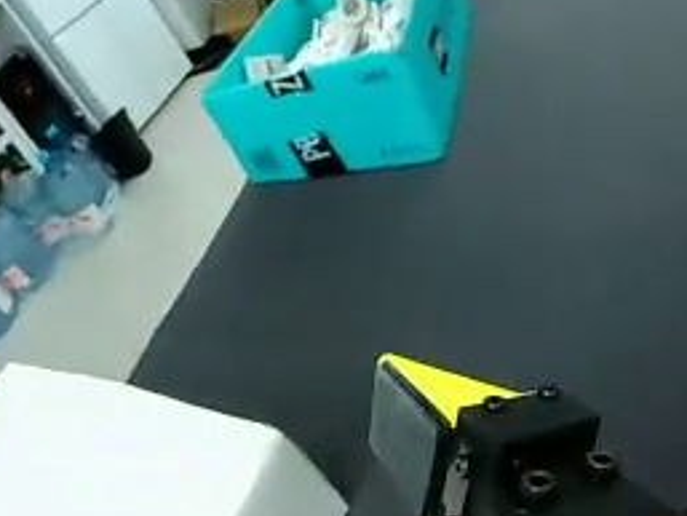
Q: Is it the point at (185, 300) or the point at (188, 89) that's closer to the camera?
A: the point at (185, 300)
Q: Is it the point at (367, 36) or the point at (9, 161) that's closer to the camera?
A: the point at (367, 36)
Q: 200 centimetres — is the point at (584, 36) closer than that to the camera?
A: yes
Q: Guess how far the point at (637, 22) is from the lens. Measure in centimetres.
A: 66.3 centimetres
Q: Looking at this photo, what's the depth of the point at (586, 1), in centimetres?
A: 75.3 centimetres
